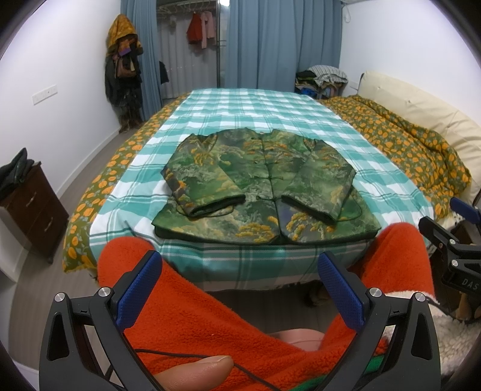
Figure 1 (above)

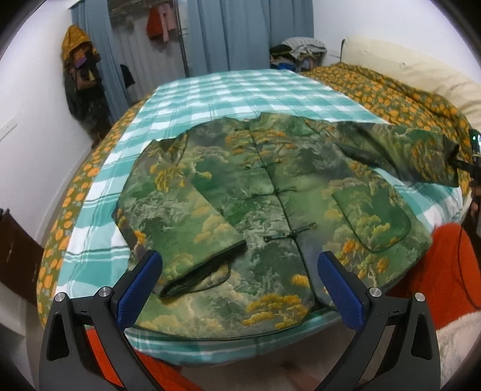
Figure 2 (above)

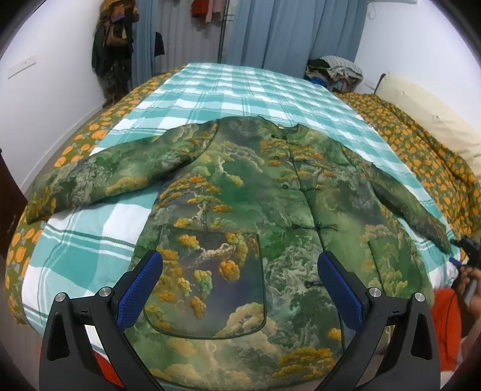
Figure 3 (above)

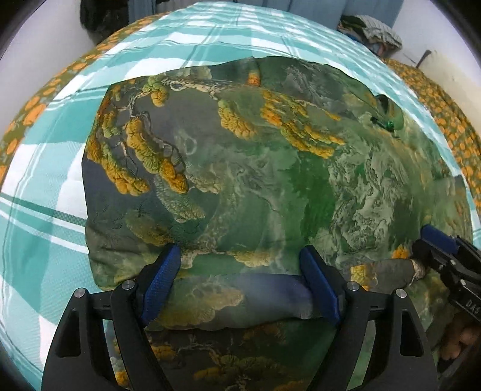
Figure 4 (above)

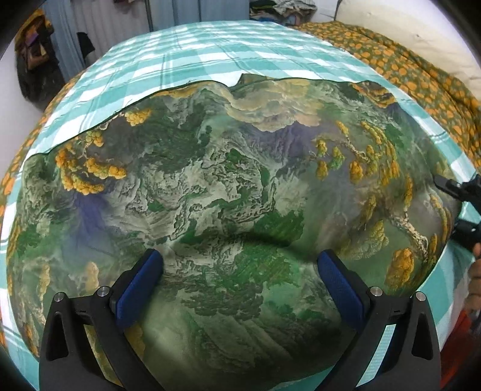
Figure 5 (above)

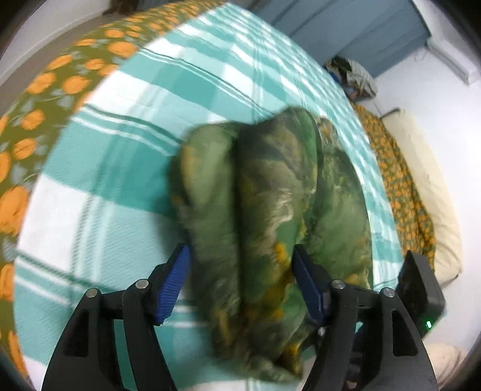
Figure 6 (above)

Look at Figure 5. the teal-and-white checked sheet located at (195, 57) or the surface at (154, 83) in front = the surface at (154, 83)
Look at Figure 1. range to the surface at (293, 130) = 0.910 meters
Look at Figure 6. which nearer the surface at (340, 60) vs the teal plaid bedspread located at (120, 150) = the teal plaid bedspread located at (120, 150)
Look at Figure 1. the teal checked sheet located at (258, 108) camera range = 1.188 meters
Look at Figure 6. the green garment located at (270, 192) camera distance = 0.142 meters
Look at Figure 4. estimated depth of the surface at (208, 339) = 0.082 meters
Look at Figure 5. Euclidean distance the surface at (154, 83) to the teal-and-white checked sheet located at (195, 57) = 0.168 meters
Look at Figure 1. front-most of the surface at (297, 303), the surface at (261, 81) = the surface at (297, 303)
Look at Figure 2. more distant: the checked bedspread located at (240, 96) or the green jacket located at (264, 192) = the checked bedspread
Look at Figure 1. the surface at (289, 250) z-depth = 0.382 meters
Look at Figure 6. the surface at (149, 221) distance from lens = 0.153 meters
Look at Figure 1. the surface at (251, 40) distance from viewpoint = 1.835 meters
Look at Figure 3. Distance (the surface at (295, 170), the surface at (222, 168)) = 0.157 meters
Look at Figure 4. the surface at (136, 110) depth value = 0.097 meters
